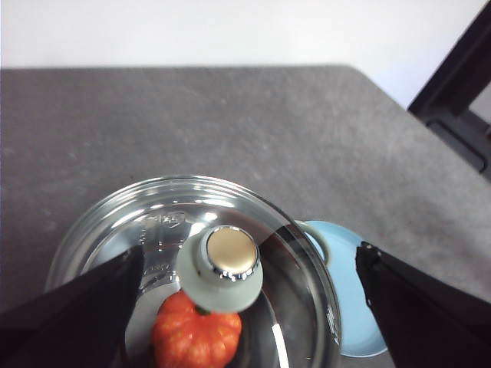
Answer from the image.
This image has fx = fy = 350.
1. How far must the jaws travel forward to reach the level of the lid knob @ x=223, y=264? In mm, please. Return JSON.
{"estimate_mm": 99}
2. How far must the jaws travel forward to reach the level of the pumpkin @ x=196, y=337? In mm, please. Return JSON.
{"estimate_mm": 116}
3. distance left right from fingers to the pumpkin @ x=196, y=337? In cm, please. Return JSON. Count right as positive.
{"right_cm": -5}
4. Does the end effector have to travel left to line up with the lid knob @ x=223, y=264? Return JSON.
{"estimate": true}
